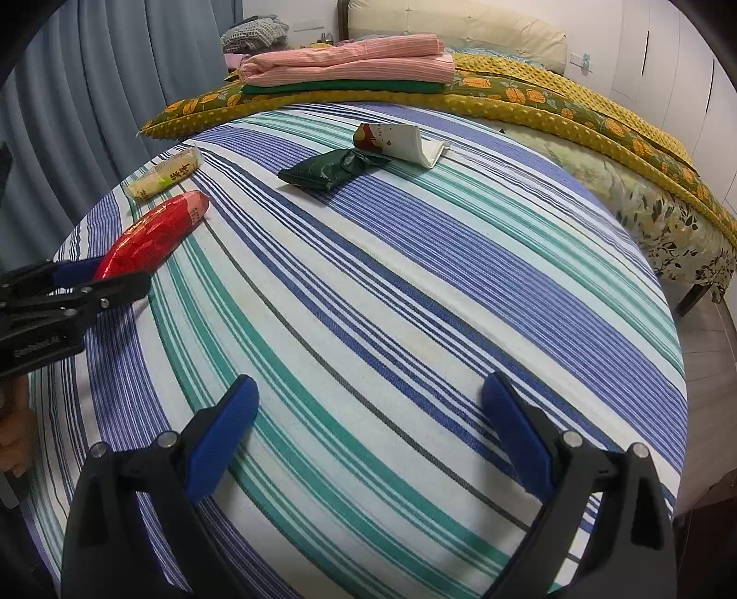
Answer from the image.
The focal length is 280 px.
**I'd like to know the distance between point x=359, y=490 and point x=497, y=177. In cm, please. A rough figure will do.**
25 cm

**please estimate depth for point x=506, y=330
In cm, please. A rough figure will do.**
13 cm

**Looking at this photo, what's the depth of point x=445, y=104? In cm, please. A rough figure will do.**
35 cm

